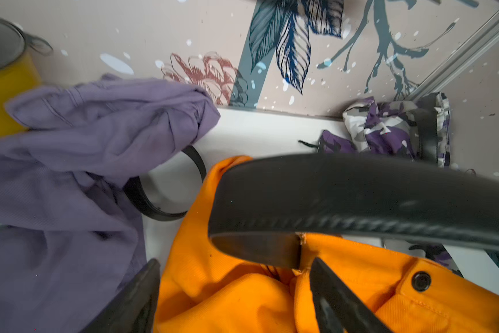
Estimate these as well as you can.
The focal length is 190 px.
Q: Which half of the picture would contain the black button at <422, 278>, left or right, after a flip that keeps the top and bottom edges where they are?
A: left
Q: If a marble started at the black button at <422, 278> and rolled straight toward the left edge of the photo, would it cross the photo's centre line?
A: yes
